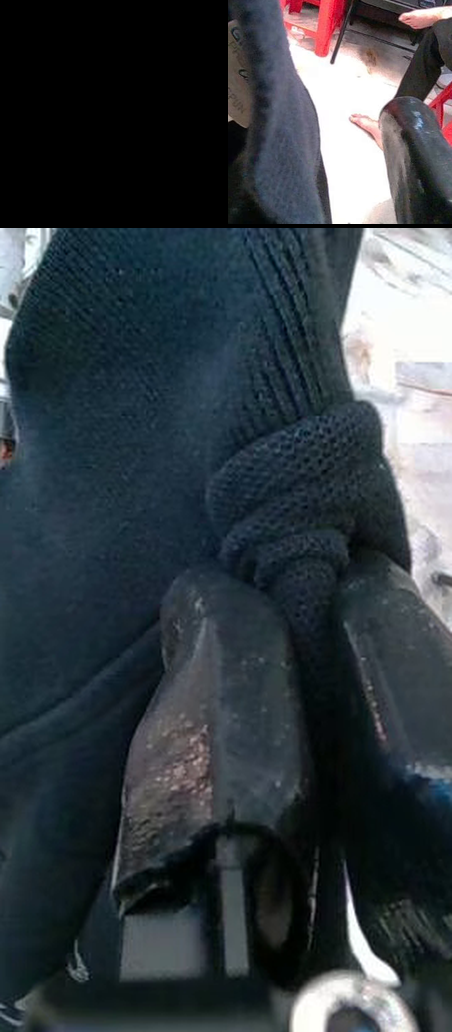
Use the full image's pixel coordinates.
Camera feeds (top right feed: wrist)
### How much more remote from the camera is the spot at [445, 22] than the spot at [390, 142]? Measure in cm. Answer in a sentence.
The depth gap between the spot at [390, 142] and the farther spot at [445, 22] is 79.9 cm.

### How far do you reckon the spot at [445, 22] is from the spot at [390, 142]? Measure in cm. Answer in a sentence.
The segment joining the spot at [445, 22] and the spot at [390, 142] has a length of 91.3 cm.

### The spot at [359, 110] from the spot at [411, 116], distance? Measure in cm. Answer in a sentence.
A string stretched from the spot at [359, 110] to the spot at [411, 116] would measure 108.5 cm.

### Tell me which of the spot at [439, 50] and the spot at [449, 150] is more distant from the lens. Answer in a sentence.
Checking the spot at [439, 50] against the spot at [449, 150], the farther from the camera turns out to be the spot at [439, 50].

### I'd like the distance from the camera to the spot at [403, 141]. Measure in cm. Answer in a sentence.
The z-distance from the camera to the spot at [403, 141] is 7.8 cm.

### Compute the depth of the spot at [359, 110] in camera coordinates. Measure in cm. Answer in a sentence.
Relative to the camera, the spot at [359, 110] sits at a depth of 116.5 cm.

### What distance is the spot at [411, 116] from the camera at? Measure in cm. Answer in a sentence.
From where the picture was taken, the spot at [411, 116] is about 8.2 cm away.

### Distance from the spot at [449, 150] to the spot at [403, 141]? Measure in cm. Answer in a sentence.
Going straight from the spot at [403, 141] to the spot at [449, 150] covers 1.3 cm.

